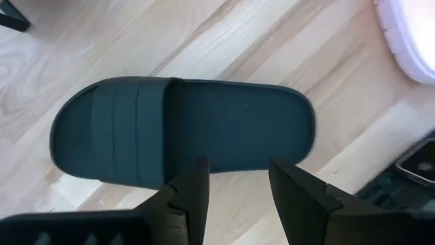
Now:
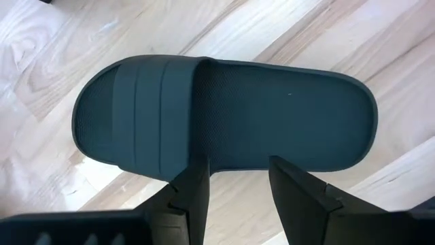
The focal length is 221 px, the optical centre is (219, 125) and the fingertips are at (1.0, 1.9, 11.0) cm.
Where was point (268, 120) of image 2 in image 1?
[230, 128]
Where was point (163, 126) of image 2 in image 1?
[140, 138]
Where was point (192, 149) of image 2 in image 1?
[166, 157]
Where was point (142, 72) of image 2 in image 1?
[119, 91]
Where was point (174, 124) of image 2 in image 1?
[149, 136]
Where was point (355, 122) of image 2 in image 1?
[298, 125]
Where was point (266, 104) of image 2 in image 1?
[228, 115]
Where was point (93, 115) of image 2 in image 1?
[71, 133]
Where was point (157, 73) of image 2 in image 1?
[132, 92]
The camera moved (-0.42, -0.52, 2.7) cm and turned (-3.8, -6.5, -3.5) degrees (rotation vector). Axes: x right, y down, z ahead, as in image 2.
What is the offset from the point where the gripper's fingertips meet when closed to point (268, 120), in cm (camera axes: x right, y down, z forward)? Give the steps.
Same point in image 1: (230, 128)
Lens distortion: small, but the shift is too small to rely on once the turn is undone
Estimated depth: about 16.5 cm
Right of the camera = (x - centre x) * depth / focal length = (268 - 219) * 16.5 / 221 = 3.7 cm
Down from the camera = (y - centre y) * depth / focal length = (120 - 125) * 16.5 / 221 = -0.4 cm
Offset = (right, down, depth) - fingertips = (3.7, -0.4, 16.5) - (1.0, 1.9, 11.0) = (2.7, -2.3, 5.5) cm
Between the fingers? no
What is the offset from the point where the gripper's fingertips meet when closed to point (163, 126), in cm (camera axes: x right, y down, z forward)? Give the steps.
Same point in image 1: (140, 138)
Lens distortion: small
Corrected for the turn = (140, 138) rotated by (3.8, 6.5, 3.5) degrees = (167, 119)
Disparity in y = 119 - 126 = -7 px, too small to triangulate
Estimated depth: about 14.5 cm
Right of the camera = (x - centre x) * depth / focal length = (163 - 219) * 14.5 / 221 = -3.7 cm
Down from the camera = (y - centre y) * depth / focal length = (126 - 125) * 14.5 / 221 = 0.1 cm
Offset = (right, down, depth) - fingertips = (-3.7, 0.1, 14.5) - (1.0, 1.9, 11.0) = (-4.7, -1.8, 3.5) cm
Between the fingers? no
